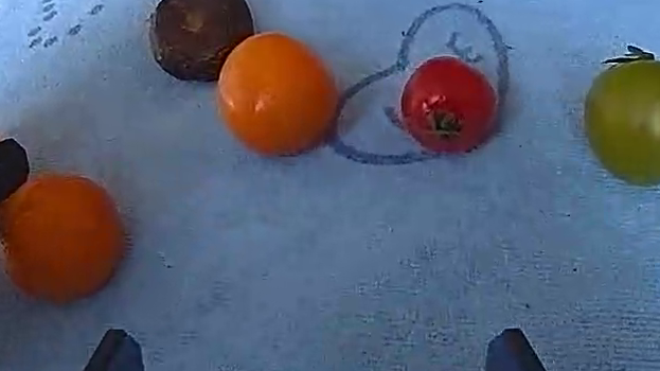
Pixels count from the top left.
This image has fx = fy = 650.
To put the red tomato at (448, 107) where the dark brown fruit at (200, 20) is, should it go right or left in the photo?
left

Is the red tomato at (448, 107) less than 2 inches wide?
yes

Within the camera frame, is the red tomato at (448, 107) situated up or down from the dark brown fruit at (200, 20)?
down

